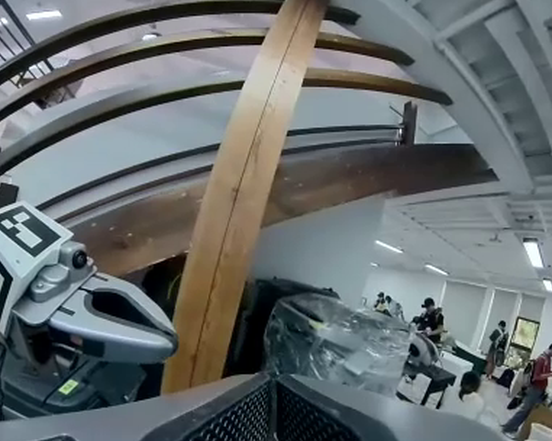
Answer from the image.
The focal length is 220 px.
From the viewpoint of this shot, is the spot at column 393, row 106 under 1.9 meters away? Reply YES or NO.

NO

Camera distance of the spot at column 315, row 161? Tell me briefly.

Around 0.79 meters.

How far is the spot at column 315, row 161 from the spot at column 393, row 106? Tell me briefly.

Best guess: 2.97 meters.

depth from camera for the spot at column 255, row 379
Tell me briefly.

It's roughly 0.09 meters from the lens.

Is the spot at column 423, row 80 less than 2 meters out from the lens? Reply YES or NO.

YES

